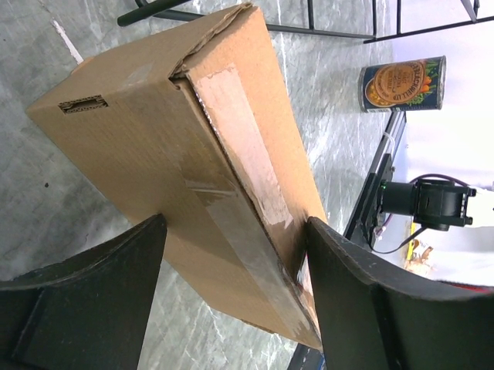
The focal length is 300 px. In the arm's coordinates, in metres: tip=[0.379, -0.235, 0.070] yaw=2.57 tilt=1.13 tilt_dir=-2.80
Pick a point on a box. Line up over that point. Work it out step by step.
Box: at (175, 121)
Going straight down, the gripper lands at: (233, 222)
Gap right in the image ≈ -0.053 m
Gap up in the image ≈ 0.042 m
Image right, in the arm's axes = (cos(yaw), sin(yaw)) = (cos(2.57), sin(2.57)) = (-0.841, 0.541)
Image up, in the arm's axes = (-sin(yaw), cos(yaw)) = (-0.541, -0.841)
Move = gap right × image right + gap up × image up = -0.053 × (-0.841, 0.541) + 0.042 × (-0.541, -0.841) = (0.022, -0.064) m
New position = tip + move = (0.379, -0.235) + (0.022, -0.064) = (0.401, -0.299) m
Distance to move = √(0.022² + (-0.064)²) = 0.068 m
Lined up before moving (within 0.02 m)? 0.068 ≥ 0.02, so no
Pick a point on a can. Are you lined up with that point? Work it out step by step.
Can: at (411, 85)
Going straight down, the gripper lands at: (233, 222)
Gap right in the image ≈ 0.372 m
Gap up in the image ≈ 0.139 m
Image right, in the arm's axes = (cos(yaw), sin(yaw)) = (cos(2.57), sin(2.57)) = (-0.841, 0.541)
Image up, in the arm's axes = (-sin(yaw), cos(yaw)) = (-0.541, -0.841)
Move = gap right × image right + gap up × image up = 0.372 × (-0.841, 0.541) + 0.139 × (-0.541, -0.841) = (-0.388, 0.084) m
New position = tip + move = (0.379, -0.235) + (-0.388, 0.084) = (-0.009, -0.151) m
Distance to move = √((-0.388)² + 0.084²) = 0.397 m
Lined up (within 0.02 m)? 0.397 ≥ 0.02, so no
